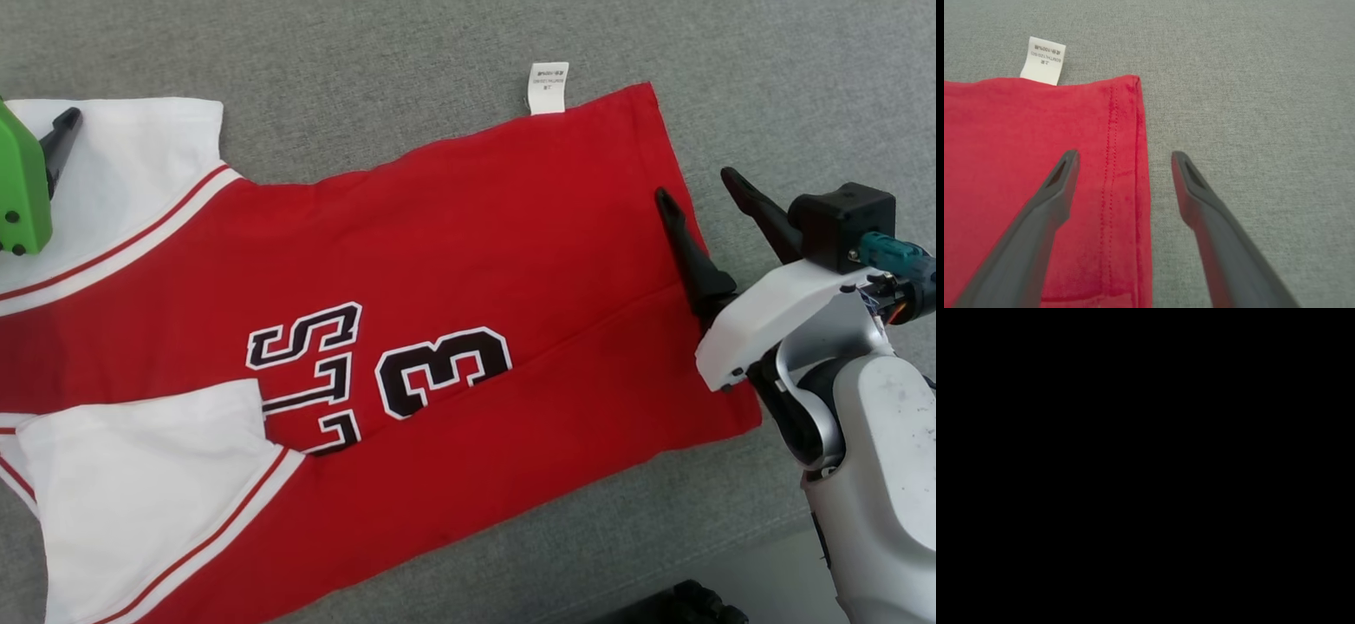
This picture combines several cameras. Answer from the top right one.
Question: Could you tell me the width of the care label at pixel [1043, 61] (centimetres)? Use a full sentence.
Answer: A gripper closing on the care label at pixel [1043, 61] needs an opening of about 2.6 centimetres.

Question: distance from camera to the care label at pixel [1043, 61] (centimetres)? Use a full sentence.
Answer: The photo places the care label at pixel [1043, 61] at a depth of 16.7 centimetres.

